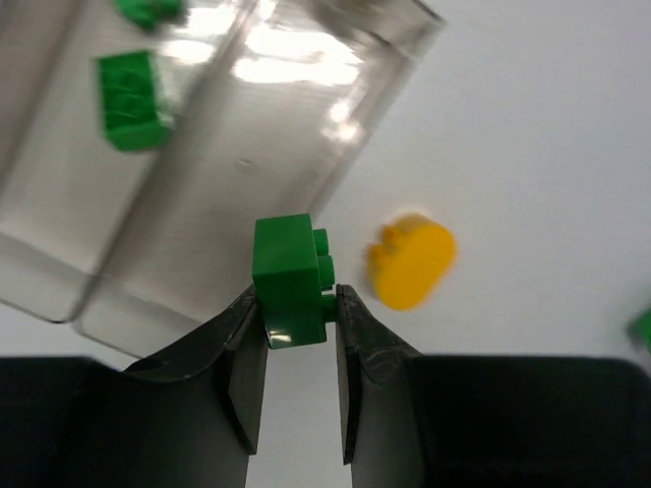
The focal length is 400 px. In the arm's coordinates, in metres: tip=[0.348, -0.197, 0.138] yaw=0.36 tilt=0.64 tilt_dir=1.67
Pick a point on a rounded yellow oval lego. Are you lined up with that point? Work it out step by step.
Rounded yellow oval lego: pixel (414, 253)
Where the gripper would land, going straight down: (303, 292)
Offset right in the image ≈ 0.084 m
Offset up in the image ≈ -0.016 m, ignoring height (the point only appears above the landing spot because of the viewpoint)
Image right, in the arm's axes = (cos(yaw), sin(yaw)) = (cos(0.36), sin(0.36)) = (0.936, 0.352)
Image up, in the arm's axes = (-sin(yaw), cos(yaw)) = (-0.352, 0.936)
Move = offset right · image right + offset up · image up = 0.084 · (0.936, 0.352) + (-0.016) · (-0.352, 0.936) = (0.084, 0.015) m
Goal = tip + move = (0.348, -0.197) + (0.084, 0.015) = (0.432, -0.182) m
Distance to move = √(0.084² + 0.015²) = 0.085 m
Lined up (within 0.02 m)? 0.085 ≥ 0.02, so no
